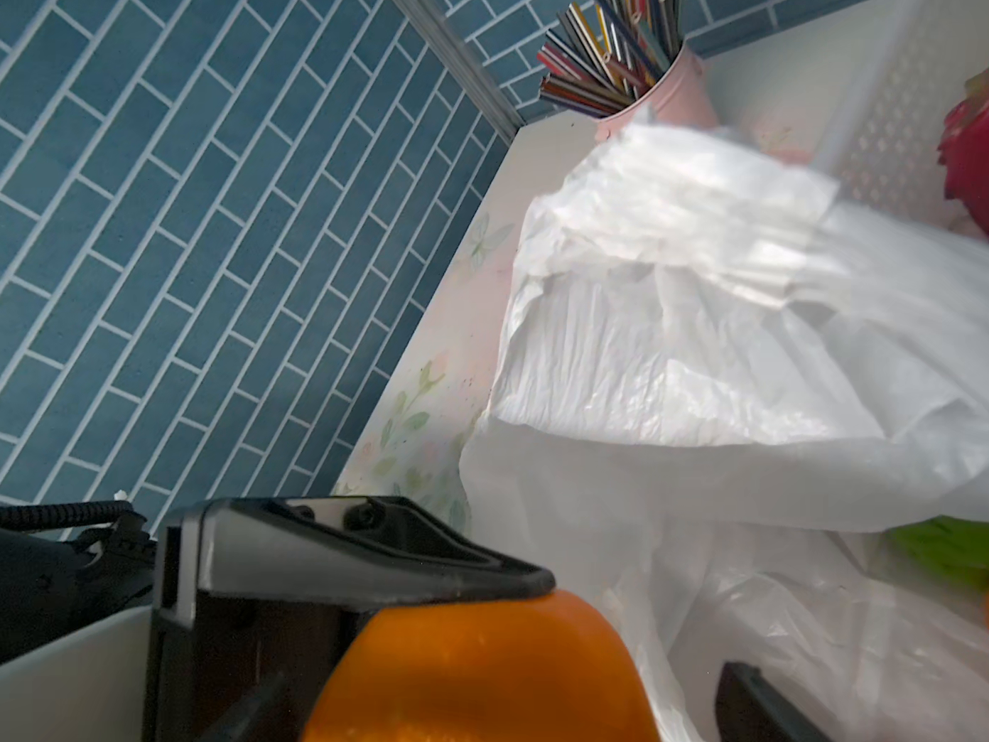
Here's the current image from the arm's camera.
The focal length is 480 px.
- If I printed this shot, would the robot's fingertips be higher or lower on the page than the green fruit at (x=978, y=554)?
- The robot's fingertips are lower in the shot.
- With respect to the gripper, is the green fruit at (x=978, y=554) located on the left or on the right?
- Right, that's it.
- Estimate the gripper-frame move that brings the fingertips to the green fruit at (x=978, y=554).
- It's 0.204 m right, 0.051 m down and 0.092 m forward.
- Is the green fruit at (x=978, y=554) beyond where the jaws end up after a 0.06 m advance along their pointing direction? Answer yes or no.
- yes
